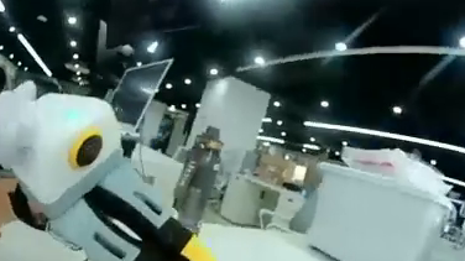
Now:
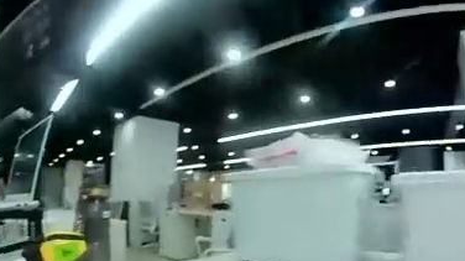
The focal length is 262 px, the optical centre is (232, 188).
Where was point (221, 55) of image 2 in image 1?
[330, 43]
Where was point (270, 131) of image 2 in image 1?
[355, 130]
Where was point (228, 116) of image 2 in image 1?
[320, 103]
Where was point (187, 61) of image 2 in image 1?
[296, 39]
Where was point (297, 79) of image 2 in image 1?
[394, 89]
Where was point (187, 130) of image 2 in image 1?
[276, 104]
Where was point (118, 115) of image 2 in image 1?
[213, 71]
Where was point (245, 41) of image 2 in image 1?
[356, 37]
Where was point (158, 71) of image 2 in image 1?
[265, 41]
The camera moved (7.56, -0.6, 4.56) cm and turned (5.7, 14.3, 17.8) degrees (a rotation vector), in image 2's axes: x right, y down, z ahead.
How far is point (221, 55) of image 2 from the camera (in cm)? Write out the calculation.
Match in image 1: (330, 43)
Lens distortion: too large to triangulate
Depth ~ 327.5 cm
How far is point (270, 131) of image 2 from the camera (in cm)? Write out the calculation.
Match in image 1: (355, 130)
Lens distortion: too large to triangulate
Depth ~ 533.8 cm
